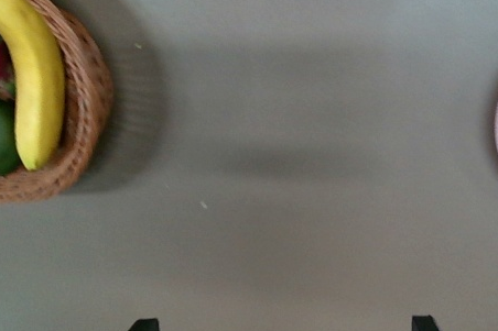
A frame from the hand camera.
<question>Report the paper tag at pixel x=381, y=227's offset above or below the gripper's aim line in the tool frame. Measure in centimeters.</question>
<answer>I can't see the paper tag here.</answer>
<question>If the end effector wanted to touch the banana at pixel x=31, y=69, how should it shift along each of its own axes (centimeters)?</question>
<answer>26 cm to the left, then 13 cm up, then 26 cm forward</answer>
